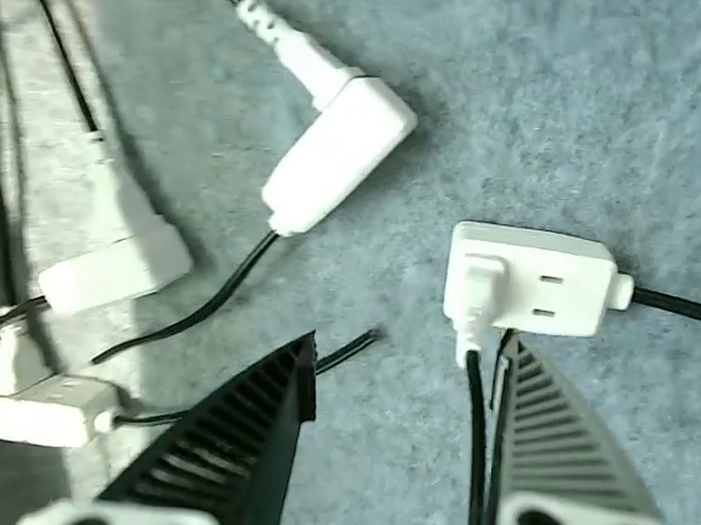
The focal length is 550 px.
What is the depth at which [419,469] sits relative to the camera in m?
0.231

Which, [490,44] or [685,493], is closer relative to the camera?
[490,44]

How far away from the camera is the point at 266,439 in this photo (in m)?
0.097

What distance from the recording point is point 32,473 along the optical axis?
0.954 ft

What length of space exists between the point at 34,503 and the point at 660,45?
1.168 feet

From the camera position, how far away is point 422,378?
0.213 meters

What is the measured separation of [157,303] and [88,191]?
51 mm

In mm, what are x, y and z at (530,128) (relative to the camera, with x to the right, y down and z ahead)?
(55, -41, 170)

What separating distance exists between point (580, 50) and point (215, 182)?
125 millimetres

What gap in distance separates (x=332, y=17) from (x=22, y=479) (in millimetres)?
287

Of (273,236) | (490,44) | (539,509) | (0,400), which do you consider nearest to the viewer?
(539,509)

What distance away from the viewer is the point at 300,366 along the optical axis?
0.395ft

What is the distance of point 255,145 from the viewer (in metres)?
0.191

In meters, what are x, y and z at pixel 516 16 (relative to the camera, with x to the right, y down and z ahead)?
(0.047, -0.070, 0.158)

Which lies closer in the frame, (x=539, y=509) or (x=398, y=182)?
(x=539, y=509)

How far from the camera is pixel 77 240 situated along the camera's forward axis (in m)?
0.224

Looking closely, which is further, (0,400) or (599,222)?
(0,400)

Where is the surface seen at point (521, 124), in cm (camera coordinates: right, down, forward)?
(5.2, -4.2, 17.0)

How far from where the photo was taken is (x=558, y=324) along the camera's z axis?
171 millimetres

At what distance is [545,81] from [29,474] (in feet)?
1.020

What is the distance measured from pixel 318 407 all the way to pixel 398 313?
0.058 meters

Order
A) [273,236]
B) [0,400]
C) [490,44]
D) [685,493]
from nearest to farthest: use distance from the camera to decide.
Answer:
[490,44] < [273,236] < [685,493] < [0,400]

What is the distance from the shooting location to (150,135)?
198 mm
